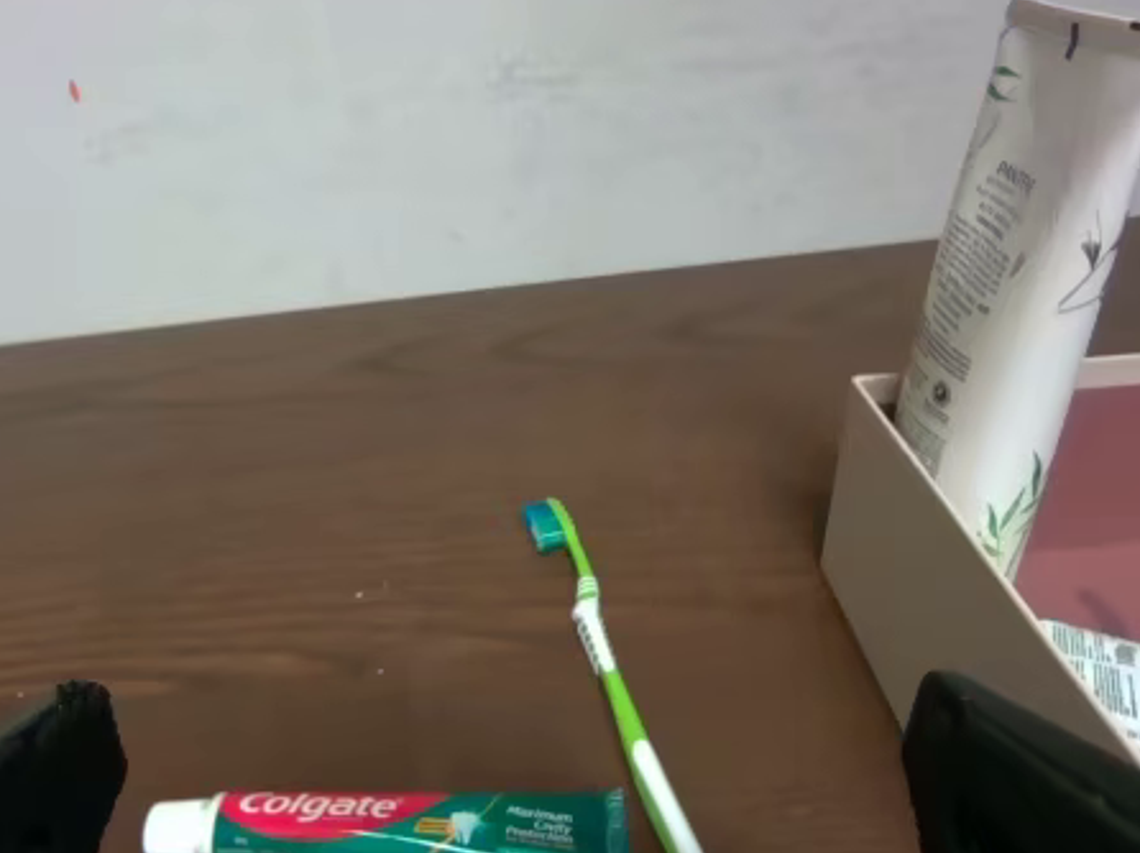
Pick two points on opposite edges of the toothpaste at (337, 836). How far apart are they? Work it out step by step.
Real size ≈ 14.8 cm
Endpoints: (144, 836), (624, 836)
Size in pixels = 624 - 144 = 480 px
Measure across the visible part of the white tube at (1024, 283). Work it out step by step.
Real size ≈ 4.8 cm
Endpoints: (935, 257), (1097, 305)
Size in pixels = √((1097 - 935)² + (305 - 257)²) = 169 px
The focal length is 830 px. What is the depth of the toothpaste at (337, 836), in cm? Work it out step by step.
Distance = focal length · real size / size in pixels = 830 · 14.8 / 480 = 25.6 cm
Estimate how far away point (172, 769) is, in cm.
29.3
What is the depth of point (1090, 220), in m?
0.207
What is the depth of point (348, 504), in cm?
41.4
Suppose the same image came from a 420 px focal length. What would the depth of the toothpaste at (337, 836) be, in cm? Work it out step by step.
Distance = focal length · real size / size in pixels = 420 · 14.8 / 480 = 12.9 cm
